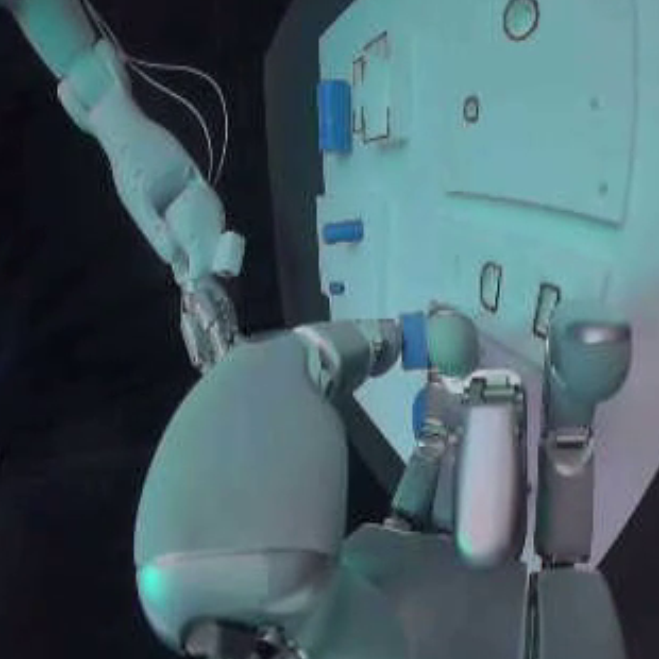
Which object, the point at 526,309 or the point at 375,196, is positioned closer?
the point at 526,309

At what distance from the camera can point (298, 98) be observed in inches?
16.03

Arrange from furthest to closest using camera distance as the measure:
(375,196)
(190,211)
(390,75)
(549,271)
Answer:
1. (190,211)
2. (375,196)
3. (390,75)
4. (549,271)

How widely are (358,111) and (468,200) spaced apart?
0.141 m

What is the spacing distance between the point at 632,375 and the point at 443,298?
0.420 ft

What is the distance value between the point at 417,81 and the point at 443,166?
6.1cm

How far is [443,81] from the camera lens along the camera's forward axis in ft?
0.497

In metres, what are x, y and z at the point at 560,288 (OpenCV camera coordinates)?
(0.109, -0.019, 0.108)

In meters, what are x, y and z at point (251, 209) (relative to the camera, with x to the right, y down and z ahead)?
(-0.196, -0.240, 0.689)

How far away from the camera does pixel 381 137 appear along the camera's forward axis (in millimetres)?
198

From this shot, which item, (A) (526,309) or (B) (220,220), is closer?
(A) (526,309)

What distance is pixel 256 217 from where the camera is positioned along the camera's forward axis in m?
0.698

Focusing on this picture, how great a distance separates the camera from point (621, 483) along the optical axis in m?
0.083

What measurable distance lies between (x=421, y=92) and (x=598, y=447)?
0.689 feet

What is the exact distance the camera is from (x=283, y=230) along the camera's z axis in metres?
0.612

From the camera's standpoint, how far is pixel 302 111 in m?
0.398

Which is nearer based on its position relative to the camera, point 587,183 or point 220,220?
point 587,183

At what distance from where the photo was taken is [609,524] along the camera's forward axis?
3.45 inches

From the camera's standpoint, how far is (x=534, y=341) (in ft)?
0.407

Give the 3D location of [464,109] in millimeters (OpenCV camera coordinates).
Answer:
(76, -108, 141)

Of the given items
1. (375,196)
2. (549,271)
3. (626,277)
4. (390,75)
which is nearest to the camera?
(626,277)

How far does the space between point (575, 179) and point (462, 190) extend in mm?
71

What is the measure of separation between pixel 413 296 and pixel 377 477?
253mm
